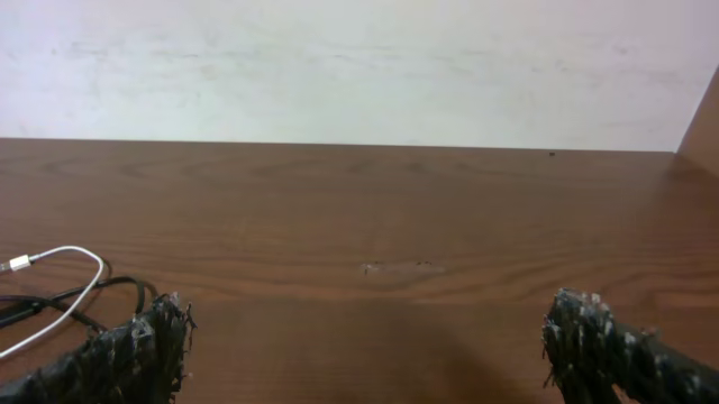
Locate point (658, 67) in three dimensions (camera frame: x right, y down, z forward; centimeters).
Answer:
(43.9, -19.3, 52.3)

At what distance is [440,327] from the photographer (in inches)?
11.38

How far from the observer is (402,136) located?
1.916 ft

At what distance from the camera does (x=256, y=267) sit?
34.7cm

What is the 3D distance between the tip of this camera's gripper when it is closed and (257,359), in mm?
201

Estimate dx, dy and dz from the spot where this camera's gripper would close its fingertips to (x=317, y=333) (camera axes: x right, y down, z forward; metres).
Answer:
(-0.030, 0.069, 0.188)

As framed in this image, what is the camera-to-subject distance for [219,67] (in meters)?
0.534

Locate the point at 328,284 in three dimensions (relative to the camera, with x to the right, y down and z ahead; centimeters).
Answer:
(-2.5, 7.6, 32.8)

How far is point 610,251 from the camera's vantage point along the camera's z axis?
1.213 ft

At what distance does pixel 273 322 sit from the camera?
293 millimetres

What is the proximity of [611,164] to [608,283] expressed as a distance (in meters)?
0.293

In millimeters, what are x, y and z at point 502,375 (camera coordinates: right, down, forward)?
(103, 123, 254)

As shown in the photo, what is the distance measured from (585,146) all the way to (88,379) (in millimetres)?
680

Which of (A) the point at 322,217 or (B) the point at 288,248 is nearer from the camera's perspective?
(B) the point at 288,248

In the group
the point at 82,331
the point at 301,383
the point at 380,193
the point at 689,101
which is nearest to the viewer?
the point at 301,383

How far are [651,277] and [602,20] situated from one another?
0.359 metres

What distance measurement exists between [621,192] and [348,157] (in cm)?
37.2

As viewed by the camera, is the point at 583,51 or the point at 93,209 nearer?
the point at 93,209

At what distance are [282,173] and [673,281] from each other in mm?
447

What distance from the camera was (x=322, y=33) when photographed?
508mm

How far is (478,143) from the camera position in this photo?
1.926 ft

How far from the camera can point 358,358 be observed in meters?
0.265

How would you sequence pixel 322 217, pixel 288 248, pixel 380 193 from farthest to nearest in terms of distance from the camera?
pixel 380 193
pixel 322 217
pixel 288 248

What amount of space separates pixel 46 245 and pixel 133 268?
0.366 ft

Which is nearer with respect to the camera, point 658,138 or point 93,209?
point 93,209

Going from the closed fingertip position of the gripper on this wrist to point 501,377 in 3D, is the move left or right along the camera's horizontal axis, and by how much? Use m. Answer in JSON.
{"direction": "right", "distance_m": 0.102}

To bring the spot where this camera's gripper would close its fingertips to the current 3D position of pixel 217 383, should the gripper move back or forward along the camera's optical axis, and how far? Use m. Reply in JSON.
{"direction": "forward", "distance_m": 0.153}
